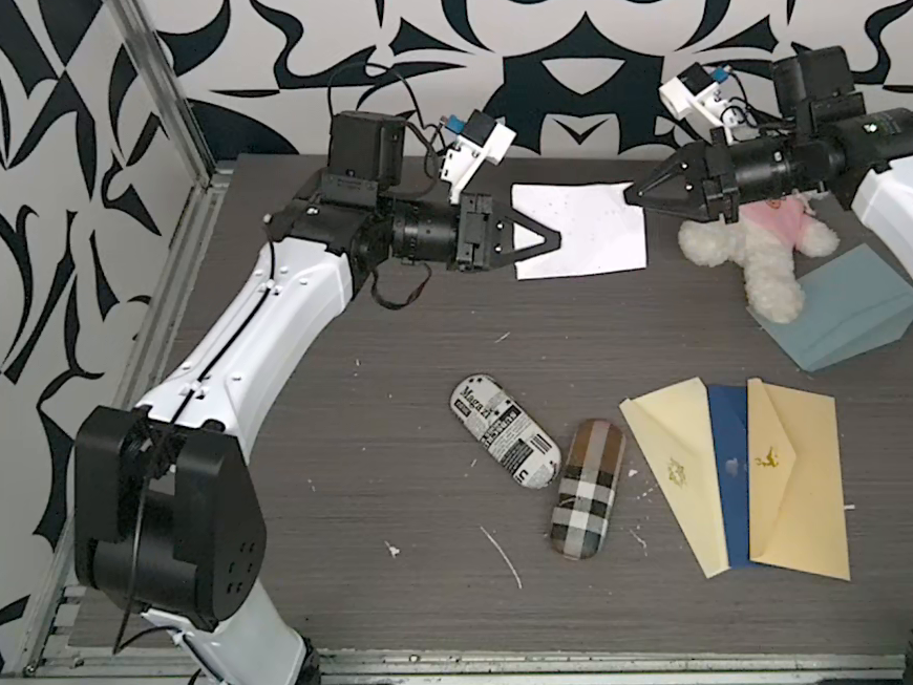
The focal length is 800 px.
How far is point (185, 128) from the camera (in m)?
1.168
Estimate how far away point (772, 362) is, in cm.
101.6
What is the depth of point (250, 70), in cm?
113.0
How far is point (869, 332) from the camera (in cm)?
103.6
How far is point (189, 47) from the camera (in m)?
1.100
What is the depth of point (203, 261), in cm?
111.3
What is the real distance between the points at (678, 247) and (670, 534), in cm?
34.2
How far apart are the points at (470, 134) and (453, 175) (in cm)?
4.1
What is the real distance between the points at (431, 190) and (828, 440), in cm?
56.8
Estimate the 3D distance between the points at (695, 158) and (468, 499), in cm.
46.9
